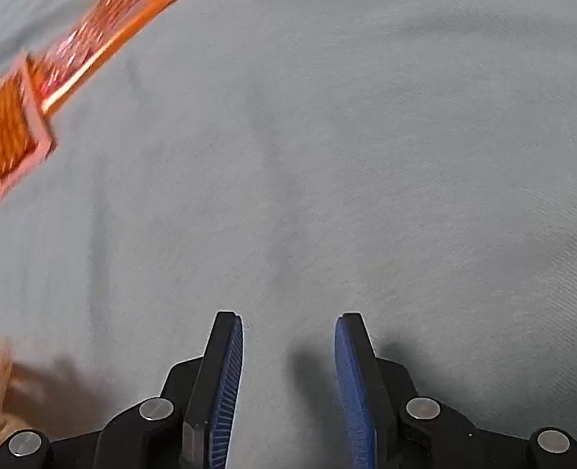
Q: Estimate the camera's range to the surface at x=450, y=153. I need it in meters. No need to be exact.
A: Maybe 0.16 m.
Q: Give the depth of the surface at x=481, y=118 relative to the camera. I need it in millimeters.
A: 165 mm, roughly.
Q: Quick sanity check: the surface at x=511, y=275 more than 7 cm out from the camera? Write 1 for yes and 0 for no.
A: 1
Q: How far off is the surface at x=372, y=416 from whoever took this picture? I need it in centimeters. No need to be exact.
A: Somewhere near 8 cm.
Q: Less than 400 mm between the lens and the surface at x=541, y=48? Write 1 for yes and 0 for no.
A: 1
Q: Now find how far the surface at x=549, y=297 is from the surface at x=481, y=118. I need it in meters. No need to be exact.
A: Roughly 0.08 m in a straight line.
